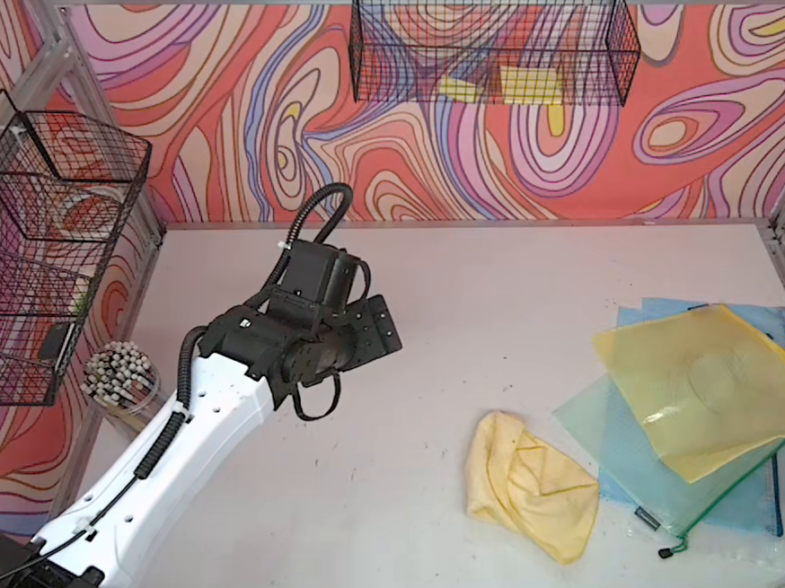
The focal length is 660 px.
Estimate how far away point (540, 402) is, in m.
1.00
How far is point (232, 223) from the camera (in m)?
1.26
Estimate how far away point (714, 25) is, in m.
0.98
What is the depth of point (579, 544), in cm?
85.9
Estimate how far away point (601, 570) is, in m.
0.85
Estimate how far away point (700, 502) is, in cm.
87.5
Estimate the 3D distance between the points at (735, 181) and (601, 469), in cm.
61.9
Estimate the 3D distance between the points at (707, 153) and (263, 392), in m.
0.94
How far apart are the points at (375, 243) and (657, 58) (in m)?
0.58
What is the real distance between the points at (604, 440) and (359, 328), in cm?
44.5
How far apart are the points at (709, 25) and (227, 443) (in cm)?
90.4
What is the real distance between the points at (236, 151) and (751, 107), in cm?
87.0
